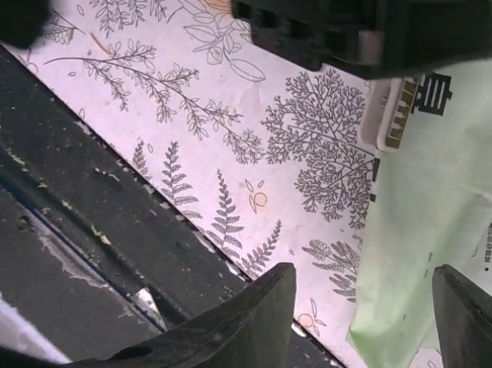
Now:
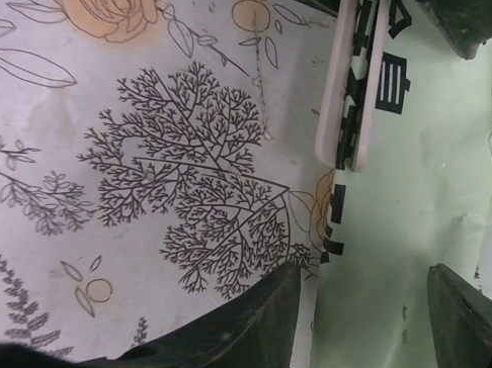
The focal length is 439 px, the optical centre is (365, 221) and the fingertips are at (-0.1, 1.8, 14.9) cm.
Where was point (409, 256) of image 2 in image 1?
[435, 217]
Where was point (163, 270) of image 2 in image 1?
[294, 195]
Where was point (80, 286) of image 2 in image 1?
[252, 195]
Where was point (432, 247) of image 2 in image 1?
[454, 213]
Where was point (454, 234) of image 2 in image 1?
[472, 206]
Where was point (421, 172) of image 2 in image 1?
[459, 158]
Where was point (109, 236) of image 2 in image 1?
[269, 169]
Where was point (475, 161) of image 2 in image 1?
out of view
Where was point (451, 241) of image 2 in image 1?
[468, 211]
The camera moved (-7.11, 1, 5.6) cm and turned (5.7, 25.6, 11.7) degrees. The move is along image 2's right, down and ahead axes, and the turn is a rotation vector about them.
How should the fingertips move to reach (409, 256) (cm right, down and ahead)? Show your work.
Same point in image 1: (435, 217)
Lens distortion: small
Corrected for the turn = (435, 217) rotated by (-5.7, -25.6, -11.7) degrees = (238, 268)
Disparity in x = 238 - 409 = -171 px
Pixels from centre = 238 - 365 = -127 px
Depth = (focal length * move right - pixels from centre * move ahead) / disparity = (439 * (-7.11) - (-127) * 5.6) / (-171) = (-3121.29 - (-711.2)) / (-171) = -2410.09 / (-171) = 14.1 cm
Right of the camera = (x - centre x) * depth / focal length = (409 - 365) * 14.1 / 439 = 1.4 cm
Down from the camera = (y - centre y) * depth / focal length = (256 - 221) * 14.1 / 439 = 1.1 cm
From the fingertips = (right, down, depth) - fingertips = (1.4, 1.1, 14.1) - (-0.1, 1.8, 14.9) = (1.5, -0.7, -0.8) cm
Between the fingers? maybe
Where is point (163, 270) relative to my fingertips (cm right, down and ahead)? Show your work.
Same point in image 1: (294, 195)
Lens distortion: small
Corrected for the turn = (294, 195) rotated by (-5.7, -25.6, -11.7) degrees = (61, 279)
Disparity in x = 61 - 163 = -102 px
Pixels from centre = 61 - 365 = -304 px
Depth = (focal length * move right - pixels from centre * move ahead) / disparity = (439 * (-7.11) - (-304) * 5.6) / (-102) = (-3121.29 - (-1702.4)) / (-102) = -1418.89 / (-102) = 13.9 cm
Right of the camera = (x - centre x) * depth / focal length = (163 - 365) * 13.9 / 439 = -6.4 cm
Down from the camera = (y - centre y) * depth / focal length = (270 - 221) * 13.9 / 439 = 1.6 cm
From the fingertips = (right, down, depth) - fingertips = (-6.4, 1.6, 13.9) - (-0.1, 1.8, 14.9) = (-6.3, -0.2, -1.0) cm
Between the fingers? no
